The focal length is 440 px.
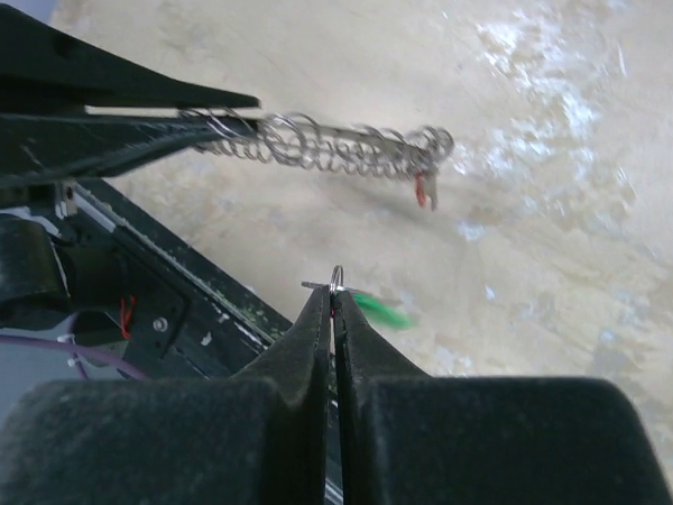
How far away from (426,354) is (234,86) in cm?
29.0

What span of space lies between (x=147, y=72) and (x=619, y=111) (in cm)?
27.6

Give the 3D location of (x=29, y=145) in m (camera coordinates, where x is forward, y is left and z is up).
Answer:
(0.132, 0.093, 0.032)

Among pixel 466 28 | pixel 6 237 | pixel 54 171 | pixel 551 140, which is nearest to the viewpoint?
pixel 54 171

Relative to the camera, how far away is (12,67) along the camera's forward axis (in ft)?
0.414

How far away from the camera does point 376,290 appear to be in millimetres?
346

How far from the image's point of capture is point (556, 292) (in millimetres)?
292

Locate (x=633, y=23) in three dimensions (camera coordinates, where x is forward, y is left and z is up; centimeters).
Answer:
(27.4, -18.6, 14.4)

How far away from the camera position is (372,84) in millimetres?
349

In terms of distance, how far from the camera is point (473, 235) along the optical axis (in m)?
0.315

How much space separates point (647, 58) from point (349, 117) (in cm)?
20.2

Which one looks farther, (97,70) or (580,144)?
(580,144)

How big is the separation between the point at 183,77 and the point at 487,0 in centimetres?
28.6

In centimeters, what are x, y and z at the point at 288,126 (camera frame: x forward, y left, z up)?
(18.9, 2.0, 5.4)

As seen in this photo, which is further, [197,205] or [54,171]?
[197,205]

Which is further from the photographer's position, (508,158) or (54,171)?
(508,158)

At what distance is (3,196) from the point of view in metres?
0.154

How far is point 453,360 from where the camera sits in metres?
0.321

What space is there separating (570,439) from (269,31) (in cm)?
42.2

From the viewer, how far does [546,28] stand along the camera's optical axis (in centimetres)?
29.5

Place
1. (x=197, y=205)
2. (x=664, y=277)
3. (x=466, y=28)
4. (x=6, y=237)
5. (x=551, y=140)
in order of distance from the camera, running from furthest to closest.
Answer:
(x=197, y=205) > (x=6, y=237) > (x=466, y=28) > (x=551, y=140) > (x=664, y=277)

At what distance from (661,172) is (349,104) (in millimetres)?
220

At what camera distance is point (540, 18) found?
0.297 m
